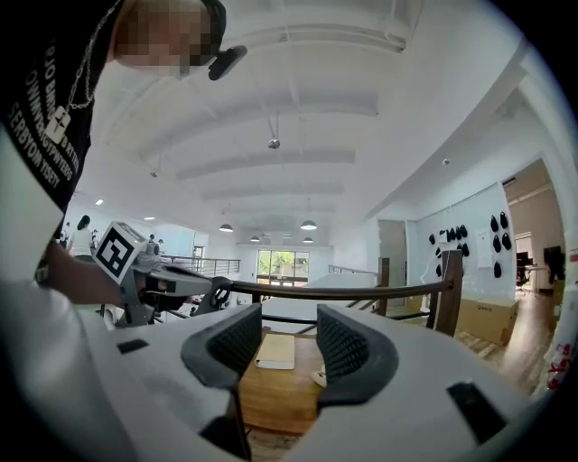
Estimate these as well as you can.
The point at 189,281 vs the point at 220,117: is the first one nearer the camera? yes
Find which of the notepad and the point at 292,260 lies farther from the camera. Answer "none" if you can't see it. point at 292,260
Point to the curved dark railing. Answer "none" if you can't see it. 343,291
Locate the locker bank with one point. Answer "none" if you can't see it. none
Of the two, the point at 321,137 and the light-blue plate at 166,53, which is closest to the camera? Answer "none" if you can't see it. none
